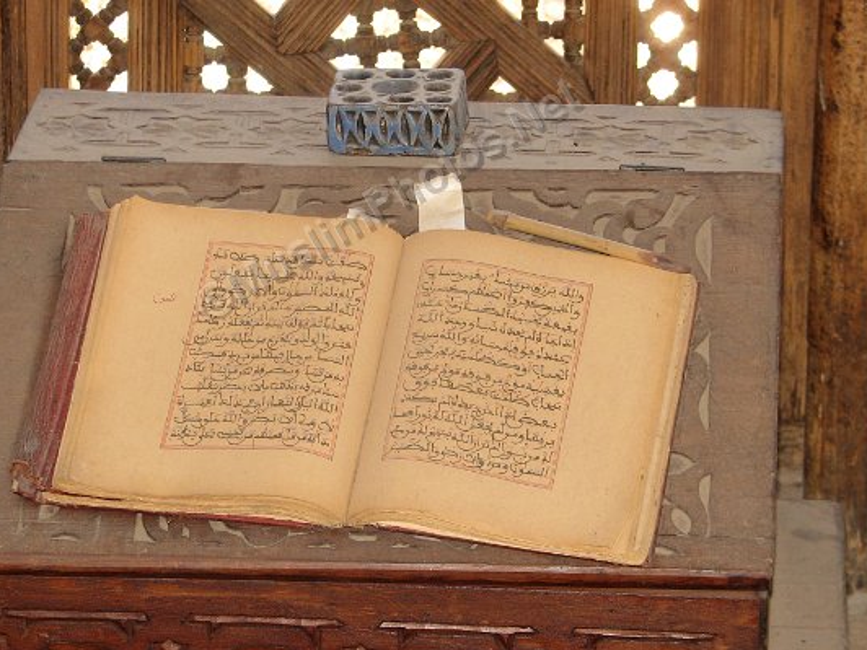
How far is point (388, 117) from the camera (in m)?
2.803
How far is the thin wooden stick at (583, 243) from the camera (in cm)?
264.5
